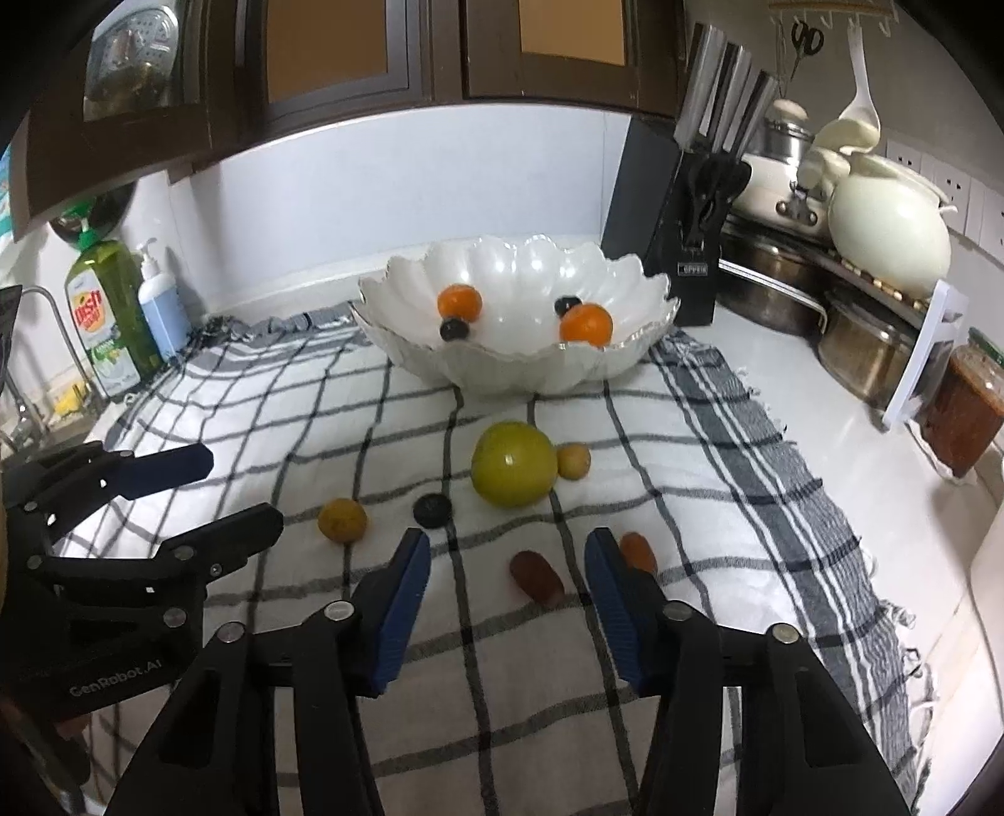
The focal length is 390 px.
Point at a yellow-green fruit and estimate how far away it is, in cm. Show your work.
Position in the image: (514, 466)
Endpoints: (472, 464), (556, 464)
Size in the image = 556 - 472 = 84 px
True size: about 4.4 cm
Depth = focal length * true size / size in the image = 390 * 4.4 / 84 = 20.4 cm
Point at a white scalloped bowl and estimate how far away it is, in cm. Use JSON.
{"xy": [392, 304], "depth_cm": 35.2}
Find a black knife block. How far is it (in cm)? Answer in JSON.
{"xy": [650, 205], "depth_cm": 32.3}
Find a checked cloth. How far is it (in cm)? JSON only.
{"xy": [507, 712], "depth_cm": 13.3}
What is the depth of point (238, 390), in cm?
32.6
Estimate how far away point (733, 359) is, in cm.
34.2
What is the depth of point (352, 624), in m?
0.07
